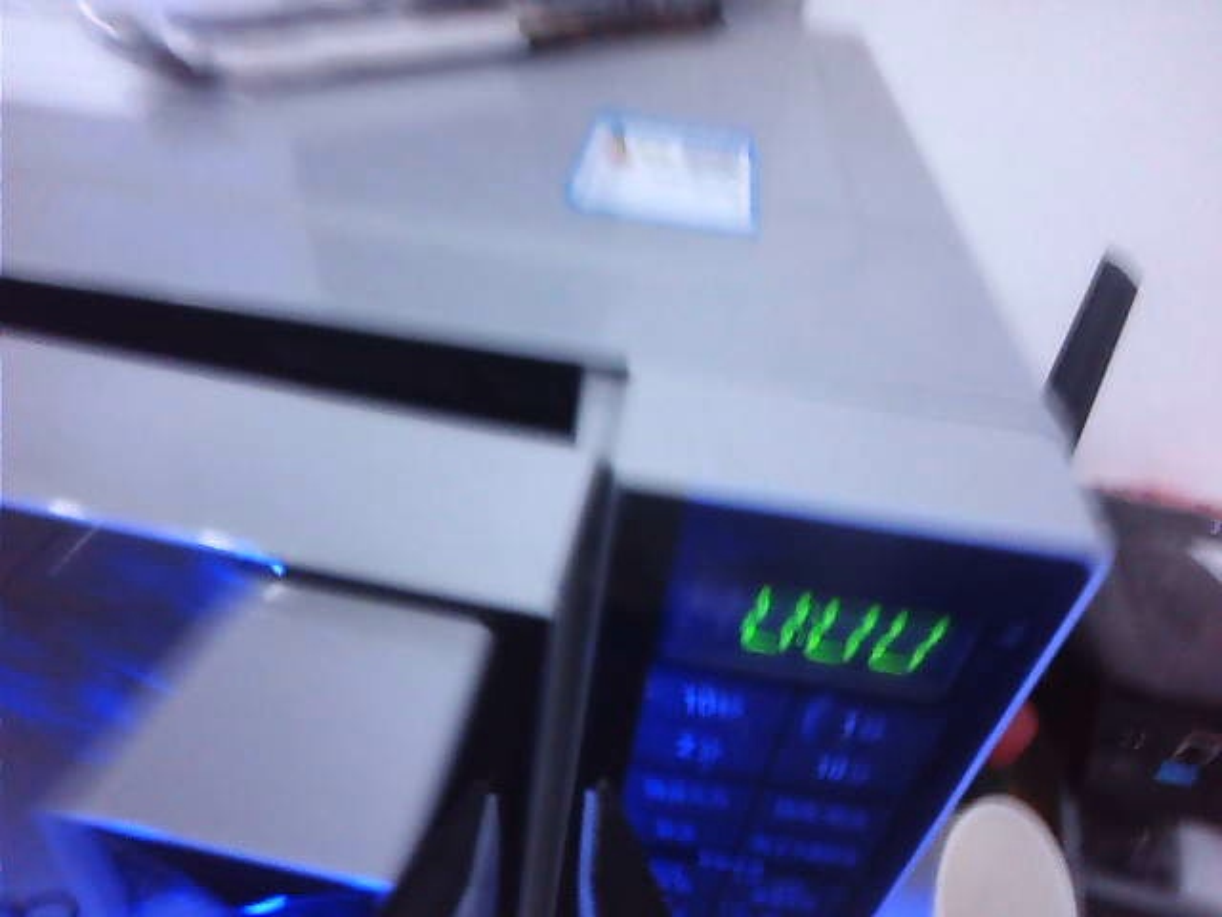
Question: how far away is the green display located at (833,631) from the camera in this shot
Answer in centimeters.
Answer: 14.7

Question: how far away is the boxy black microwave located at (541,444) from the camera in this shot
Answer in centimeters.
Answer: 13.8

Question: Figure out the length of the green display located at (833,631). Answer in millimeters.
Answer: 32

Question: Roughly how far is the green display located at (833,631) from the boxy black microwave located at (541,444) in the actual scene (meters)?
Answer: 0.059

